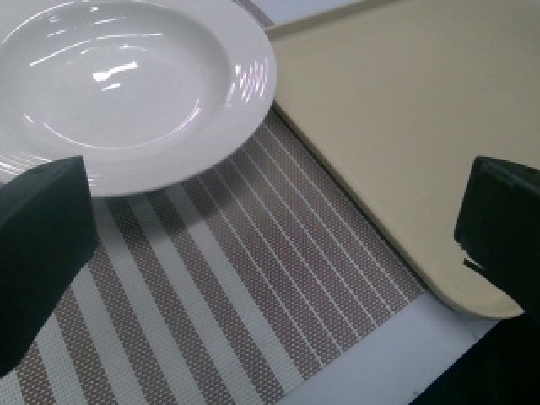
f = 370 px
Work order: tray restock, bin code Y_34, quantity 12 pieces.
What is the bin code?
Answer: Y_34
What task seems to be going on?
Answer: The gripper seems to be handling tableware, perhaps about to move something on the table, though it holds nothing yet.
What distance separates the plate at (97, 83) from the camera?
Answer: 25.2 cm
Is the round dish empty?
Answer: Yes, the round dish is empty.
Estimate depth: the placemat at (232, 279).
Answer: 20.1 cm
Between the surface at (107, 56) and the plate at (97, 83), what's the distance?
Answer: 2.9 cm
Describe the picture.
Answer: A shiny white dish sits on a striped placemat beside a beige tray, with dark gripper fingers at both sides.
